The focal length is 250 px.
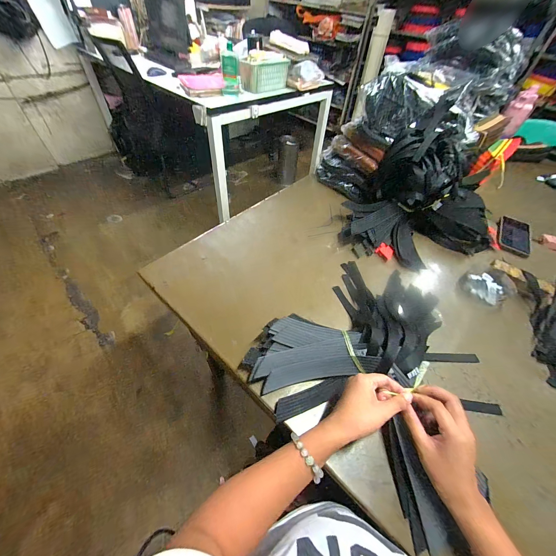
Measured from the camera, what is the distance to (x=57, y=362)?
116.7 cm

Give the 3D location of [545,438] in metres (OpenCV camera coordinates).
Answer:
(0.441, 0.264, 0.406)

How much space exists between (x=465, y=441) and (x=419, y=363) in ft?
0.367

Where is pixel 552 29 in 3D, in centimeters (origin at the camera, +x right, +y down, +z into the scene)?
(168.3, -152.4, 150.9)

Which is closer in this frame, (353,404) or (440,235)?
(353,404)

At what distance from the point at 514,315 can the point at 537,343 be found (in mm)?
65

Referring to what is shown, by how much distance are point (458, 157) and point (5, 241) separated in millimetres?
2422

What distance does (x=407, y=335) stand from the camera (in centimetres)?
41.9

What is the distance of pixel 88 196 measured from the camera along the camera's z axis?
1.965 meters

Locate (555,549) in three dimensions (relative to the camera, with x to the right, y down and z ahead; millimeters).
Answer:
(367, 359, 326)

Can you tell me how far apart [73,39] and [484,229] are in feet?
9.500

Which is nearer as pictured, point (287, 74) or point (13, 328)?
point (13, 328)

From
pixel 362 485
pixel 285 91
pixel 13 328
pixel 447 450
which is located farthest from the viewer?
pixel 285 91

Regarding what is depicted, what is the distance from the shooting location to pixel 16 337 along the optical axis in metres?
1.192

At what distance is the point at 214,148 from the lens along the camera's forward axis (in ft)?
4.204

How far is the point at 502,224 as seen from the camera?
753mm

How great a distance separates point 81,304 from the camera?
133.6 cm

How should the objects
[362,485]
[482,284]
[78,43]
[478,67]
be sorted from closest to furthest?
[362,485]
[482,284]
[478,67]
[78,43]

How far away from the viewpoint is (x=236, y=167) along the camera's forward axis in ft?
7.581

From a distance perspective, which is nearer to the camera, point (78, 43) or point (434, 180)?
point (434, 180)

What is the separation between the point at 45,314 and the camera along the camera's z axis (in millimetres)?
1289

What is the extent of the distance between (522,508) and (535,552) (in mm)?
45

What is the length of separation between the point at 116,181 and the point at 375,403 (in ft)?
8.397
